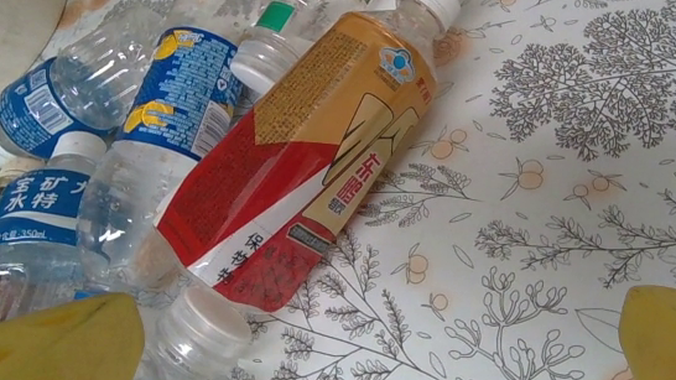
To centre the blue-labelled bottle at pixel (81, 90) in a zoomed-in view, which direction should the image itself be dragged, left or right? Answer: right
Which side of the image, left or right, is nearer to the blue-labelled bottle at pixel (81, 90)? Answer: left
